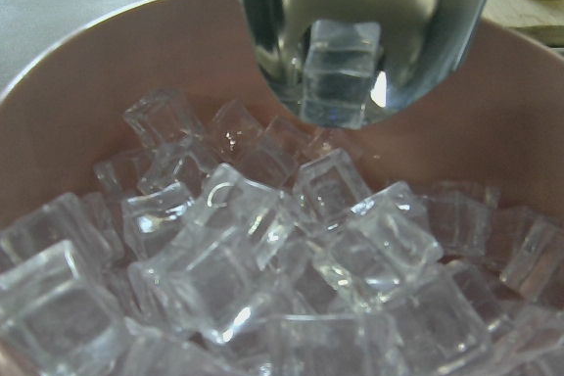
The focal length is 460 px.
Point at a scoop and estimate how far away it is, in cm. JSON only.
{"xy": [425, 26], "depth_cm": 14.5}
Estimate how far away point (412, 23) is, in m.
0.145
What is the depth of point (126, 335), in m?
0.117
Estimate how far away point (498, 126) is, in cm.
19.2
